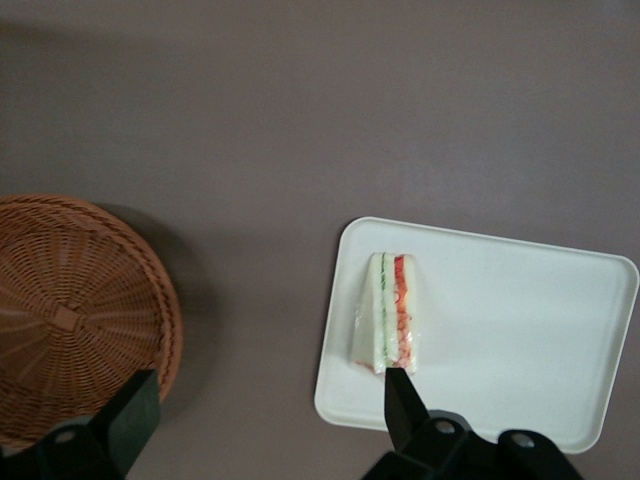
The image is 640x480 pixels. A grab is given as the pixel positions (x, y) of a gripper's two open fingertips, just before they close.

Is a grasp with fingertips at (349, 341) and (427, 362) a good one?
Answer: Yes

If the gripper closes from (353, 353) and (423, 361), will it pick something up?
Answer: Yes

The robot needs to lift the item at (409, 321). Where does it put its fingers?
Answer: [[356, 325], [428, 338]]

